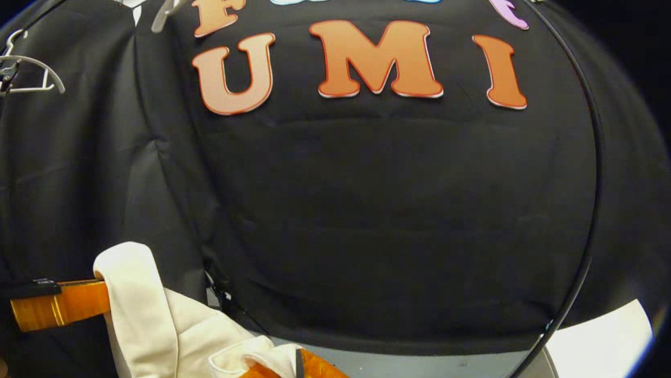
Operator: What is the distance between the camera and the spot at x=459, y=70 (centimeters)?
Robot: 70.0 centimeters
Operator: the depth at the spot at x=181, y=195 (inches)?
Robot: 37.0 inches
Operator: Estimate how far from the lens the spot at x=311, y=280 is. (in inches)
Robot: 37.3 inches
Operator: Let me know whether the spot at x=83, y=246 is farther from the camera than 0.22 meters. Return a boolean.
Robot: true
